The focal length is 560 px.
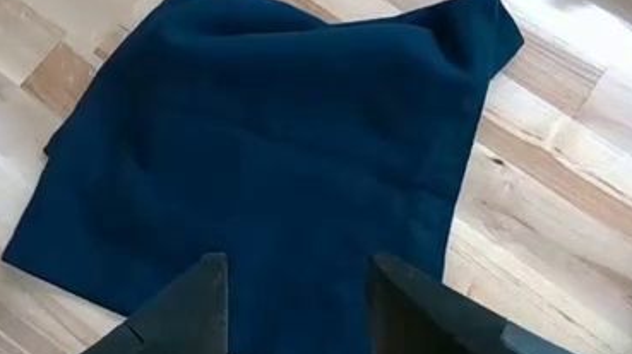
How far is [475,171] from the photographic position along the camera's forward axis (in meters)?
0.326

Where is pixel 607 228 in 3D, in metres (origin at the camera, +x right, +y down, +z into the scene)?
(0.157, 0.028, 0.323)

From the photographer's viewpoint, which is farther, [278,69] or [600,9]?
[600,9]

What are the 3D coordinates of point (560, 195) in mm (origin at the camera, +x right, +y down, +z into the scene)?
(134, 11, 326)

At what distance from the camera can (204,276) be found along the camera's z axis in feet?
0.303

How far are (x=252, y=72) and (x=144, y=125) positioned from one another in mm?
67

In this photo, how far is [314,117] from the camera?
0.309 m

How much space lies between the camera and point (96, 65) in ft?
1.076

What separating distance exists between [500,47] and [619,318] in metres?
0.159

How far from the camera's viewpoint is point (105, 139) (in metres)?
0.308

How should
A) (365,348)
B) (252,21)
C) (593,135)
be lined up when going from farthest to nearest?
(593,135)
(252,21)
(365,348)

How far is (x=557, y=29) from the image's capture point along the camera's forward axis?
35.2cm

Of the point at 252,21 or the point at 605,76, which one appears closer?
the point at 252,21

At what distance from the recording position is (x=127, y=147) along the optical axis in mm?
306

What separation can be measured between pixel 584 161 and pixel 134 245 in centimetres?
25.6

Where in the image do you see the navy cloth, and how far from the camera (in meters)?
(274, 180), 0.306 meters

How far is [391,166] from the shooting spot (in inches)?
12.38

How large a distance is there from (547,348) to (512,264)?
25.5 cm
